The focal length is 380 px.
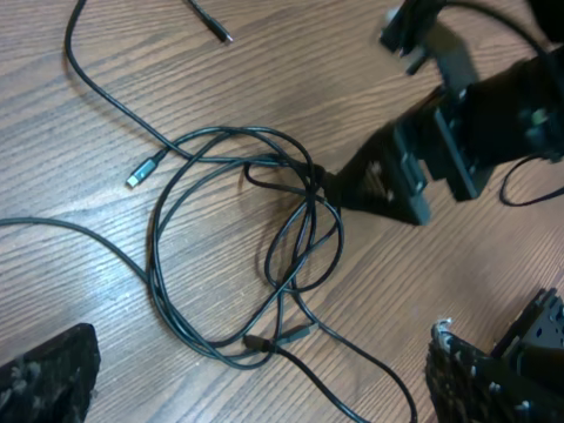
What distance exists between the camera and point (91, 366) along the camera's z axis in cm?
9.1

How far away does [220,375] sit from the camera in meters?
0.318

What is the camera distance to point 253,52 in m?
0.407

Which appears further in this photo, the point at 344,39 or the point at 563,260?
the point at 563,260

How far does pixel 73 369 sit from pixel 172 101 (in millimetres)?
305

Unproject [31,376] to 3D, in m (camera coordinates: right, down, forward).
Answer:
(-0.046, 0.030, 0.067)

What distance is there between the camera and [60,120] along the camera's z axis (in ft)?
0.979

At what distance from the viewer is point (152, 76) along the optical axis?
13.56 inches

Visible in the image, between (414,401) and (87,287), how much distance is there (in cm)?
34.9

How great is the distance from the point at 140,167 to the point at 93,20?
5.51 inches

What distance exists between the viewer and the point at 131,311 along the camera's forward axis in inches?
11.58

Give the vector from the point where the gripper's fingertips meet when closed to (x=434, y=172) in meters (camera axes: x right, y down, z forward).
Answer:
(0.101, -0.059, 0.152)

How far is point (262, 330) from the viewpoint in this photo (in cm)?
34.5

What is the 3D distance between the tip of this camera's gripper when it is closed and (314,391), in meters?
0.296

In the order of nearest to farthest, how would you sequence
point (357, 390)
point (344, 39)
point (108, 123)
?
point (108, 123), point (357, 390), point (344, 39)

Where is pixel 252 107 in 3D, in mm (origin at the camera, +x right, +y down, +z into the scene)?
(-31, -107, 391)

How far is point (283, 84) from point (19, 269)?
30.3 centimetres

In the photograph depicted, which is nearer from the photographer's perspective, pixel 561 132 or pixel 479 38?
pixel 561 132

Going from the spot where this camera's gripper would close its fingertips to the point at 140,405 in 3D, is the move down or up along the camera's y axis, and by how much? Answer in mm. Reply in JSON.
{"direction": "down", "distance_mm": 113}

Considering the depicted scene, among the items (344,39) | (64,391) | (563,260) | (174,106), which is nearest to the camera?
(64,391)

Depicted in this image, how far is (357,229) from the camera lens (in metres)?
0.424

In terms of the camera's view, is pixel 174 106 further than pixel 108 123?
Yes

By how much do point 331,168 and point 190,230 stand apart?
0.175 metres

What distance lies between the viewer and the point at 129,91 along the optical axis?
33.2 cm

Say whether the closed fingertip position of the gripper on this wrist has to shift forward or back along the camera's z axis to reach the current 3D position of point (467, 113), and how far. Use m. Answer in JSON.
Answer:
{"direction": "forward", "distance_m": 0.149}

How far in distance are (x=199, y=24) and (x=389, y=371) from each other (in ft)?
1.339

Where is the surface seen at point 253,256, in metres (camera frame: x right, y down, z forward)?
(-0.027, 0.042, 0.356)
